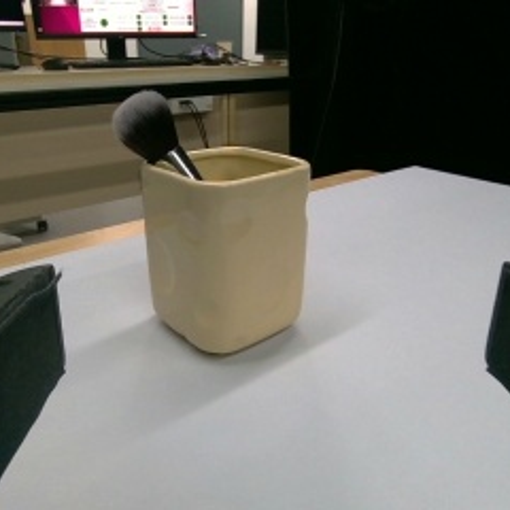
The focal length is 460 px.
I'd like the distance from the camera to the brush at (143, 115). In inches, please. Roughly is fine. 10 inches
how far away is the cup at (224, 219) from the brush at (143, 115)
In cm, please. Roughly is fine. 8 centimetres
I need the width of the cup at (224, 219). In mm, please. 97 millimetres
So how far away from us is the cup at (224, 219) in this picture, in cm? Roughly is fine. 24 centimetres
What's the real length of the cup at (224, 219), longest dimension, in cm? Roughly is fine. 14 centimetres
